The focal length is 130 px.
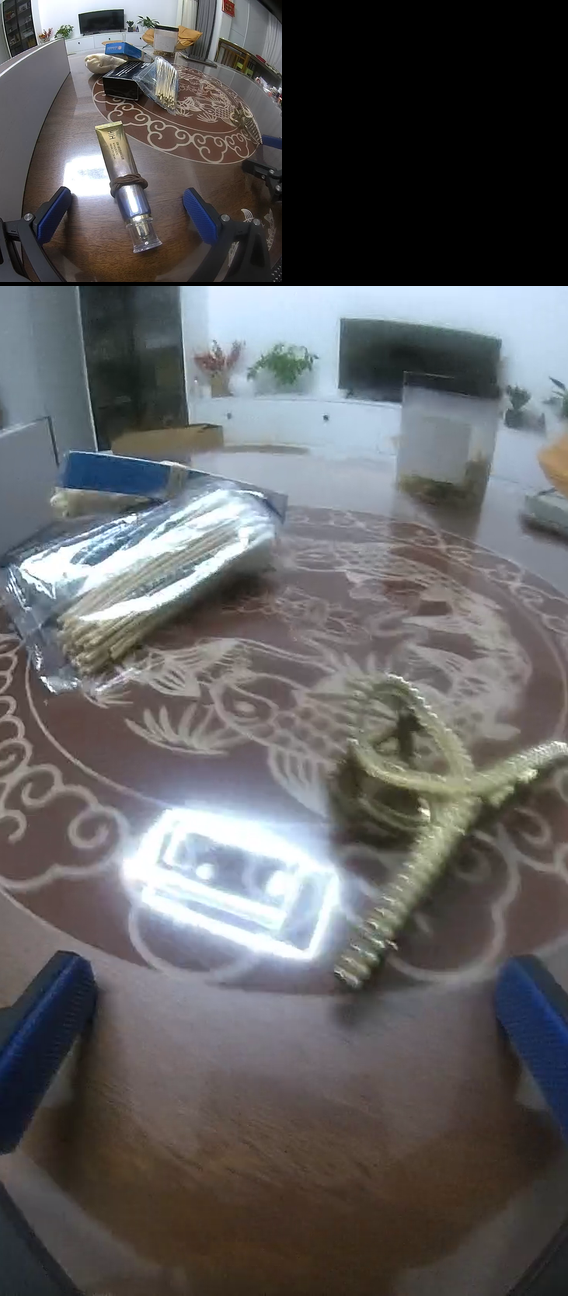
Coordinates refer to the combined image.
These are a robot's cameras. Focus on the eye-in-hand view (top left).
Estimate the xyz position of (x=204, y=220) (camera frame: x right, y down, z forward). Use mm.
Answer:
(42, 49, 67)

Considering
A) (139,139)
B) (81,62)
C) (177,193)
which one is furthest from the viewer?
(81,62)

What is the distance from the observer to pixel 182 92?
0.227 m

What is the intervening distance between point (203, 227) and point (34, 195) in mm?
151

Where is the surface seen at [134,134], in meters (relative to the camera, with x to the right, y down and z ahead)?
(-0.008, -0.007, 0.154)

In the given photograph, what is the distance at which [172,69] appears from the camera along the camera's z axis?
0.217 meters

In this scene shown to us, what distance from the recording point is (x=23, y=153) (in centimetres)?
10.4

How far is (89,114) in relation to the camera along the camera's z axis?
0.172 m

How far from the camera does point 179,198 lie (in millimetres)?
112

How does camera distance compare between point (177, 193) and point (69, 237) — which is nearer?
point (69, 237)

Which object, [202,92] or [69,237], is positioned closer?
[69,237]

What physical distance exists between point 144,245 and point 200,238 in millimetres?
57

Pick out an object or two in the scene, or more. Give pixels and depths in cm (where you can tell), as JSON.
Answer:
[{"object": "table", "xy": [77, 121], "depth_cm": 16.2}, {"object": "black box", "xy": [123, 82], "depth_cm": 17.5}, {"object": "brown hair tie", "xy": [127, 179]}]

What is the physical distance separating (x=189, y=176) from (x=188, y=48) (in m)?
2.715

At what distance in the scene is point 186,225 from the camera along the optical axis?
0.095 metres

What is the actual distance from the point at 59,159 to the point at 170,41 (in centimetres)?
45.8

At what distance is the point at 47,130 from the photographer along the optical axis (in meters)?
0.149

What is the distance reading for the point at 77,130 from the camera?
0.498 ft
